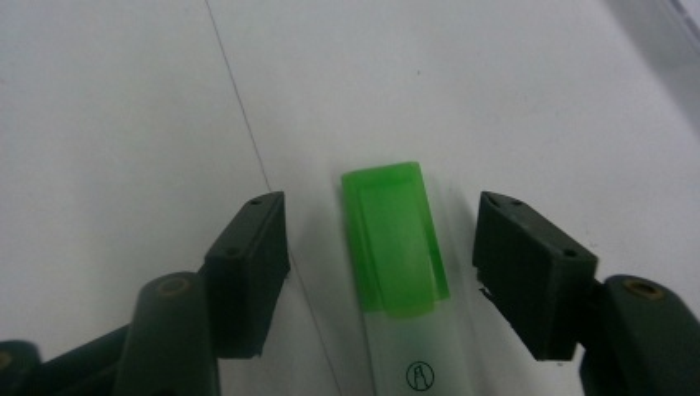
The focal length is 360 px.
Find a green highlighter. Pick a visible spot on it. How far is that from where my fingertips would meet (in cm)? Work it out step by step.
Where the fingertips would meet: at (377, 218), depth ≈ 11.2 cm
Green highlighter: at (416, 350), depth ≈ 9.0 cm
Ahead = object depth - fingertip depth = 9.0 - 11.2 = -2.2 cm
Right of the fingertips ≈ 0.8 cm
Down from the fingertips ≈ 3.2 cm
Total distance = √(ahead² + right² + down²) = √((-2.2)² + 0.8² + 3.2²) = 4.0 cm
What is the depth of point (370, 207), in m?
0.097
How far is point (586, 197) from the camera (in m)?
0.111
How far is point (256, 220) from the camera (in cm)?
7.6
